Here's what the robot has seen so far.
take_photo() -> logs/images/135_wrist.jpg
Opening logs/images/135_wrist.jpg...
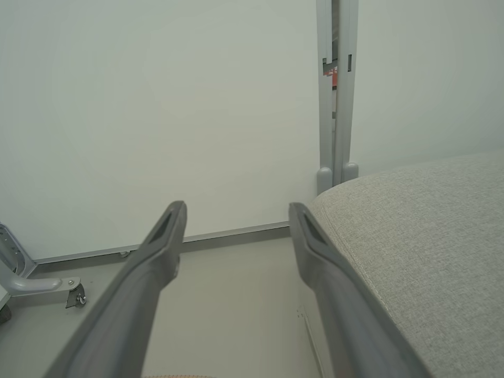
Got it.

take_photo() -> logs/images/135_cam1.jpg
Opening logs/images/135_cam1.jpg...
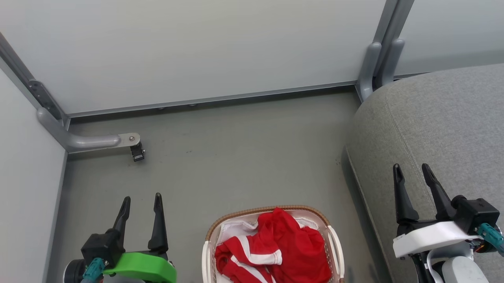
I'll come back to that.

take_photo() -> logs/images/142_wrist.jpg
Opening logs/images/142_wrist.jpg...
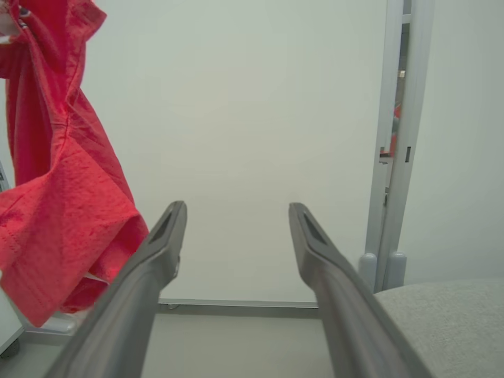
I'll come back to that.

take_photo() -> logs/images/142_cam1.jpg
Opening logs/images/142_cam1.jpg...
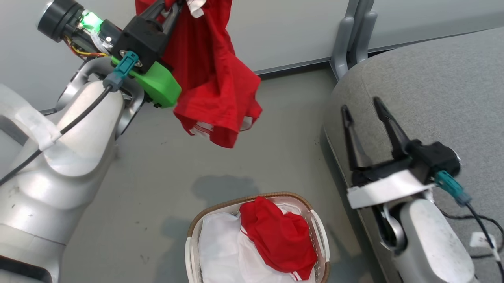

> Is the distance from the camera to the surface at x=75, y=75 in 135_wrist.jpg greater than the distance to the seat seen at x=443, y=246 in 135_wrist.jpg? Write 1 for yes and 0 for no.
1
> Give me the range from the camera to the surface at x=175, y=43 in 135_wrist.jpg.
50.2 cm
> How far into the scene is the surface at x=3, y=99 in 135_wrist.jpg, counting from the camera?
49.9 cm
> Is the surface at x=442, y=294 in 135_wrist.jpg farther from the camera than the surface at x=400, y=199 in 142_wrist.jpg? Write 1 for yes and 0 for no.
0
